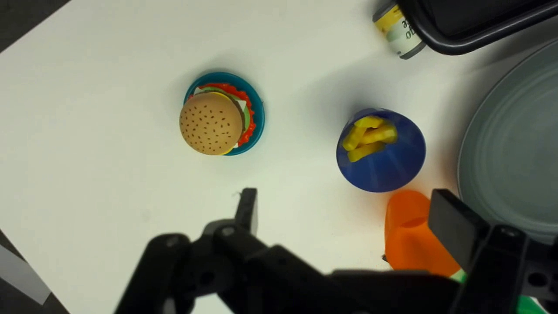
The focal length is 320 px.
Need to know the nearer one: the small can at (x=398, y=37) or pixel (x=495, y=205). small can at (x=398, y=37)
i need the depth for the toy burger at (x=211, y=124)
Answer in millimeters. Number only. 318
Find the distance between the black tray at (x=455, y=46) and the camera. Answer in millimeters. Number only. 295
Are the camera and the blue cup at (x=388, y=172) separated by more than 200 millimeters? True or false? True.
Guess how far the teal saucer at (x=260, y=111) is from the lens. Answer in millimeters. Number only. 362
